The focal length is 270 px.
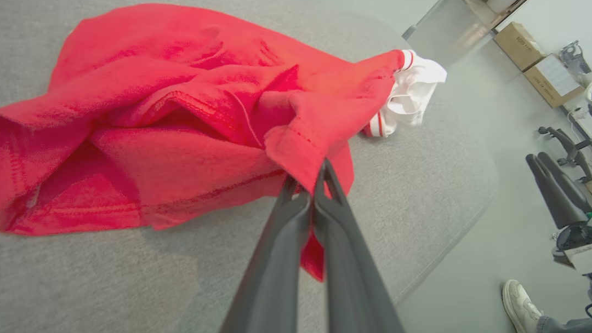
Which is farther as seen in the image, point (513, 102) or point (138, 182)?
point (513, 102)

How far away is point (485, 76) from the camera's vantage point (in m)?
2.04

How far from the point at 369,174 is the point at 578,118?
339.8 cm

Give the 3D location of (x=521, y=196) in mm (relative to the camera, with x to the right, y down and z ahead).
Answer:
(1161, 159, 1329)

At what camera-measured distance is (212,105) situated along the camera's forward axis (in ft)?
0.55

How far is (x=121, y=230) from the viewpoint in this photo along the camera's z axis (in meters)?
0.18

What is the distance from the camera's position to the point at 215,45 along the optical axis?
8.07 inches

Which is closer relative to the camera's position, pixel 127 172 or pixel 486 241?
pixel 127 172

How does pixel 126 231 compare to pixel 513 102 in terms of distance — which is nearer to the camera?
pixel 126 231

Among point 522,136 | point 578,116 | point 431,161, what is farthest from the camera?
point 578,116

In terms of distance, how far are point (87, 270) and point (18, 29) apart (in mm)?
190

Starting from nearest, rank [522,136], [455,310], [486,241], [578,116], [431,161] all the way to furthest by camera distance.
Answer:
[431,161] < [455,310] < [486,241] < [522,136] < [578,116]

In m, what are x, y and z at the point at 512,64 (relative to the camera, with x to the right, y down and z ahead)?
(2.223, -1.043, 2.576)

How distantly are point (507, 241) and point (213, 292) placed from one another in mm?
1289

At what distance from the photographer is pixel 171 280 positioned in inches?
7.05

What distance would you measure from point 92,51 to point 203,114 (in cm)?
10.9

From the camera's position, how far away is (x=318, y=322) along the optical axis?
223 mm

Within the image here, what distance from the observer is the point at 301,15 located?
16.42 inches

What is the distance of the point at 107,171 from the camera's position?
181 mm

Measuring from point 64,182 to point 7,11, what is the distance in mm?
152

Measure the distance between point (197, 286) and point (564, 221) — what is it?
348 mm

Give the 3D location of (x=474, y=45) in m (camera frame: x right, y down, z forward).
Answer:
(1.641, -1.113, 2.314)

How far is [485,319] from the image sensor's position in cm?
78.7
